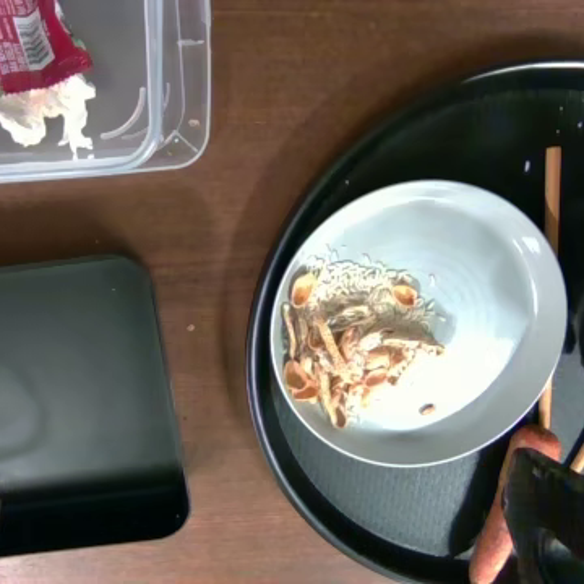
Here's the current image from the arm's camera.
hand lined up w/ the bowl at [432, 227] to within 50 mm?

no

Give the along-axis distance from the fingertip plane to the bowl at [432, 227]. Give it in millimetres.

240

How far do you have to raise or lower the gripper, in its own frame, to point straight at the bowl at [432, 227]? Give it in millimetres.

35 down

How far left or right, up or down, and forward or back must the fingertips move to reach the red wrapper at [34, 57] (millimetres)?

113 left; 63 up; 225 forward

